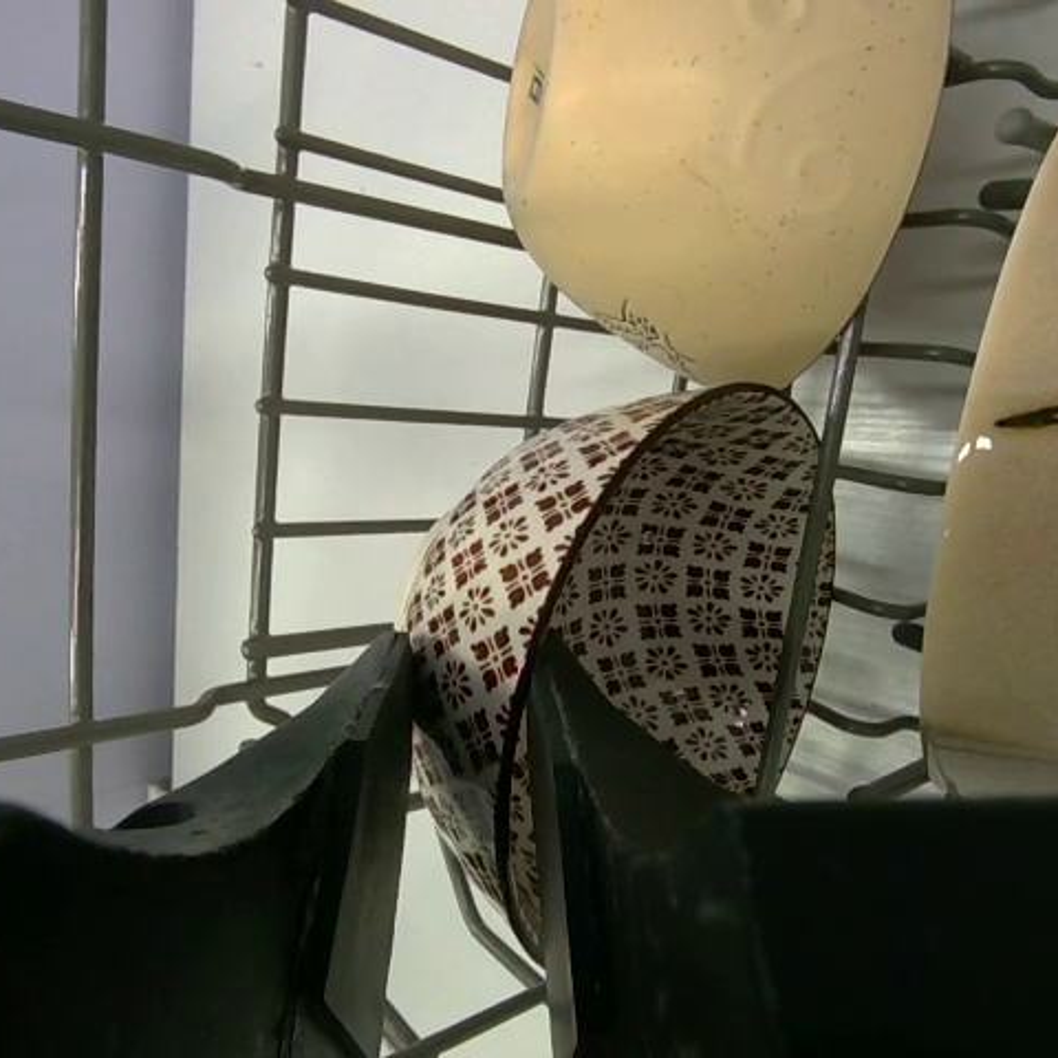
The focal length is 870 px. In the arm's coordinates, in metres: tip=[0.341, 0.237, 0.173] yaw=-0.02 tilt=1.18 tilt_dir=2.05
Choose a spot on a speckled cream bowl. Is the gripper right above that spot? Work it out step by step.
Speckled cream bowl: pixel (721, 155)
Spot straight below the gripper: (762, 630)
Offset right in the image ≈ 0.027 m (as if seen from straight overhead; perspective puts the point's pixel left of the landing spot)
Offset up in the image ≈ 0.090 m
Image right, in the arm's axes = (cos(yaw), sin(yaw)) = (cos(-0.02), sin(-0.02)) = (1.000, -0.020)
Image up, in the arm's axes = (-sin(yaw), cos(yaw)) = (0.020, 1.000)
Move = offset right · image right + offset up · image up = 0.027 · (1.000, -0.020) + 0.090 · (0.020, 1.000) = (0.029, 0.089) m
Goal = tip + move = (0.341, 0.237) + (0.029, 0.089) = (0.370, 0.326) m
Distance to move = √(0.029² + 0.089²) = 0.094 m
Lined up (within 0.02 m)? 0.094 ≥ 0.02, so no
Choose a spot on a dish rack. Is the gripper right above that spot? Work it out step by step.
Dish rack: pixel (87, 329)
Spot straight below the gripper: (762, 630)
Offset right in the image ≈ -0.056 m
Offset up in the image ≈ 0.061 m
Image right, in the arm's axes = (cos(yaw), sin(yaw)) = (cos(-0.02), sin(-0.02)) = (1.000, -0.020)
Image up, in the arm's axes = (-sin(yaw), cos(yaw)) = (0.020, 1.000)
Move = offset right · image right + offset up · image up = -0.056 · (1.000, -0.020) + 0.061 · (0.020, 1.000) = (-0.055, 0.062) m
Goal = tip + move = (0.341, 0.237) + (-0.055, 0.062) = (0.286, 0.299) m
Distance to move = √((-0.055)² + 0.062²) = 0.083 m
Lined up (within 0.02 m)? 0.083 ≥ 0.02, so no
